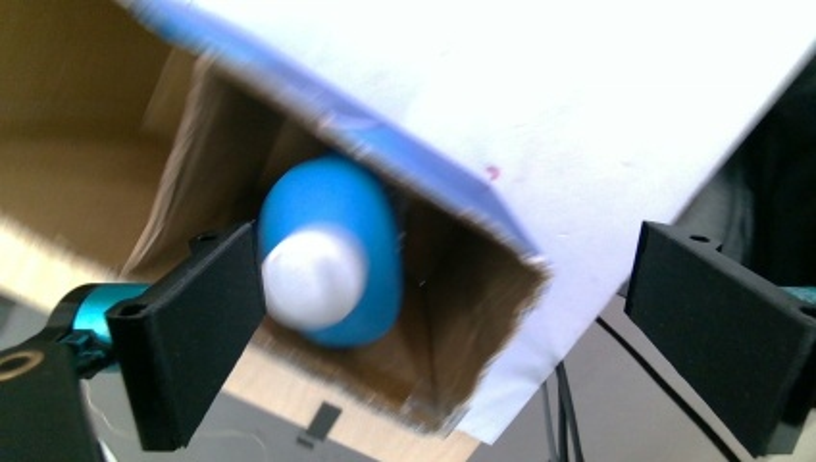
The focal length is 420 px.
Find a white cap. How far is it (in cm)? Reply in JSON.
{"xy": [316, 264], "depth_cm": 13.0}
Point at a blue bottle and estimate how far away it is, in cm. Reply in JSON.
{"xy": [328, 224], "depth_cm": 14.3}
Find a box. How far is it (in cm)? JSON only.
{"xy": [474, 312], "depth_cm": 22.3}
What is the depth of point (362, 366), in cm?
20.2
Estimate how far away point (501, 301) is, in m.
0.201
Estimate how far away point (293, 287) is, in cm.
13.1
